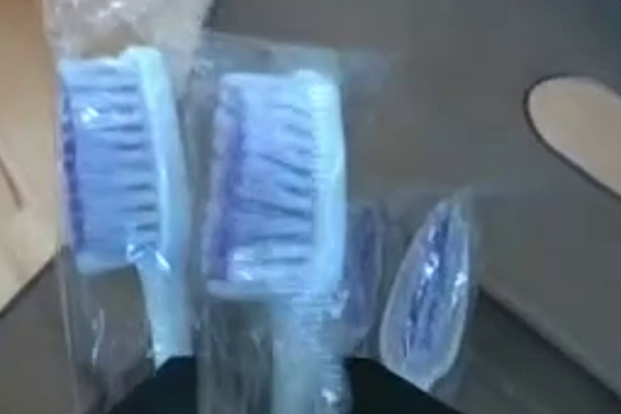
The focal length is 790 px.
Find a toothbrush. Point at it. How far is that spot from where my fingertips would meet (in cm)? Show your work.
Where the fingertips would meet: pixel (271, 388), depth ~ 10.9 cm
Toothbrush: pixel (122, 149), depth ~ 10.7 cm
Forward = object depth - fingertip depth = 10.7 - 10.9 = -0.2 cm
Right of the fingertips ~ -2.0 cm
Down from the fingertips ~ -3.2 cm
Total distance = sqrt(forward**2 + right**2 + down**2) = sqrt((-0.2)**2 + (-2.0)**2 + (-3.2)**2) = 3.8 cm
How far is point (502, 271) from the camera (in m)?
0.164
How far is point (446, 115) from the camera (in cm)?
17.0
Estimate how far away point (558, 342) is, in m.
0.161
